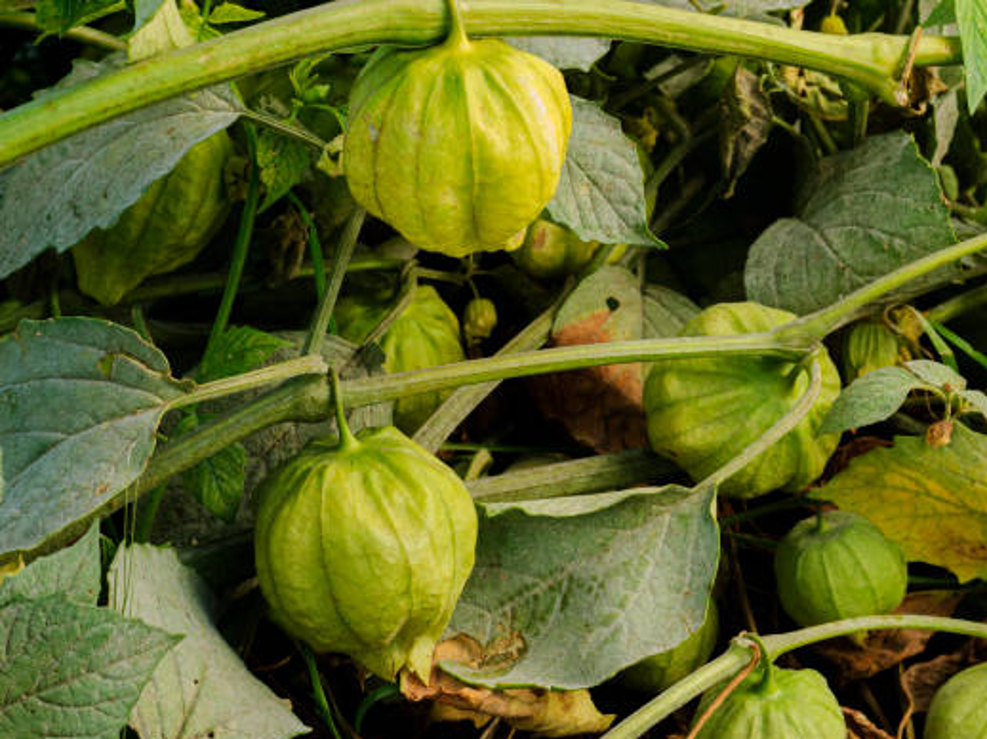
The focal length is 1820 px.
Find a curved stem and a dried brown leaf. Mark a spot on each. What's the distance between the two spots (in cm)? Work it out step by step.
Curved stem: at (252, 379), depth ≈ 36.1 cm
Dried brown leaf: at (502, 701), depth ≈ 39.1 cm
Gap across the image ≈ 8.4 cm
Depth gap = 39.1 - 36.1 = 3.0 cm
Distance = sqrt(gap across the image^2 + depth gap^2) = sqrt(8.4^2 + 3.0^2) = 8.9 cm
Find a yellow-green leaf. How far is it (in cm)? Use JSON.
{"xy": [957, 503], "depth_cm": 41.3}
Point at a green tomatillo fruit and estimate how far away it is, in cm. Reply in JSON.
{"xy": [364, 549], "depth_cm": 35.7}
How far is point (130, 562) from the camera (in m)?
0.358
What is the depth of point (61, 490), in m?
0.339
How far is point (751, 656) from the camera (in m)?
0.389
